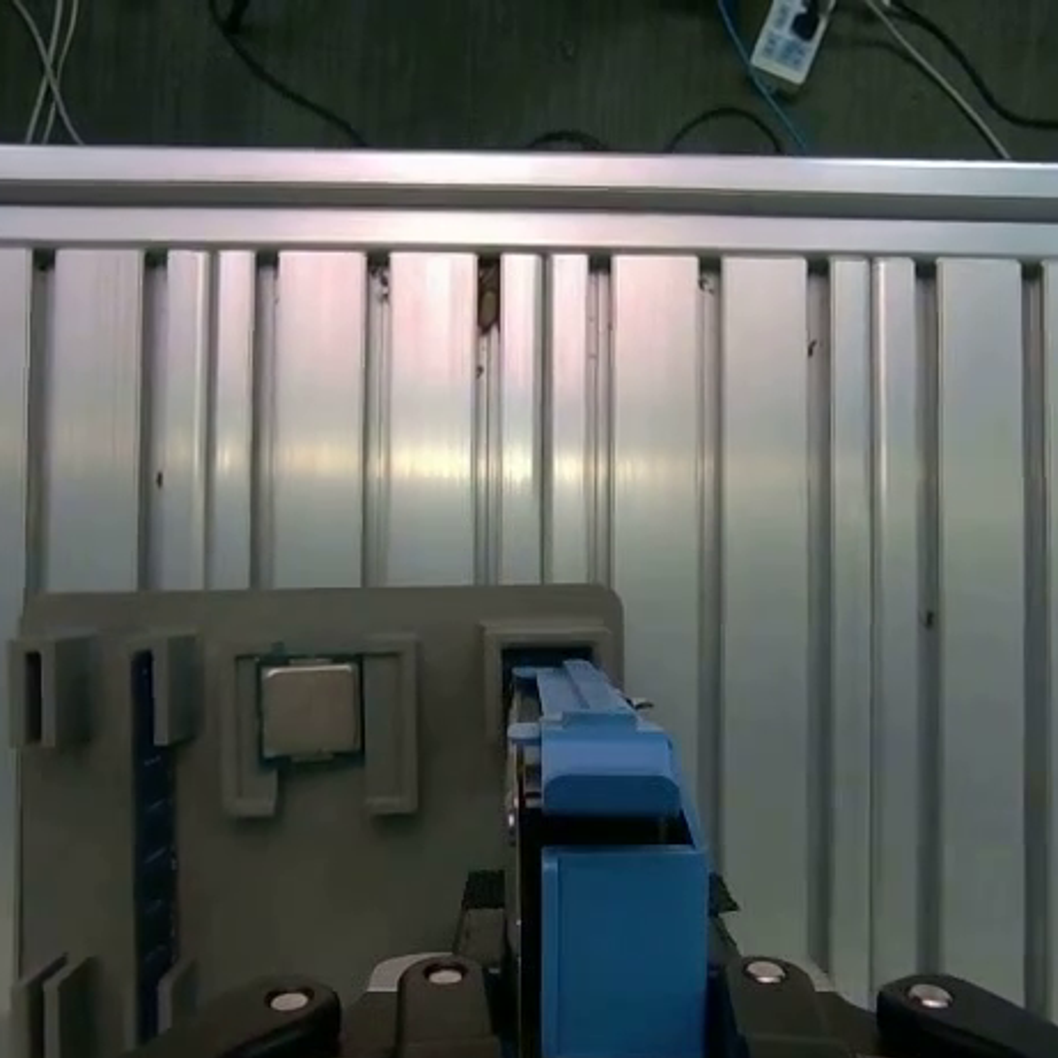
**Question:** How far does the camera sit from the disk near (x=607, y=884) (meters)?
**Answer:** 0.114m

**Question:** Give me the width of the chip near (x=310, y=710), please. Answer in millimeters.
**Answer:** 32mm

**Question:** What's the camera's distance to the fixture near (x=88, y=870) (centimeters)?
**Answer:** 31.2cm

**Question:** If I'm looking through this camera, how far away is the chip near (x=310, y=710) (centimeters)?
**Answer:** 30.6cm

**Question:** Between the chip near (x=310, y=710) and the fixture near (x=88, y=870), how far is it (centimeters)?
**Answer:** 9.8cm

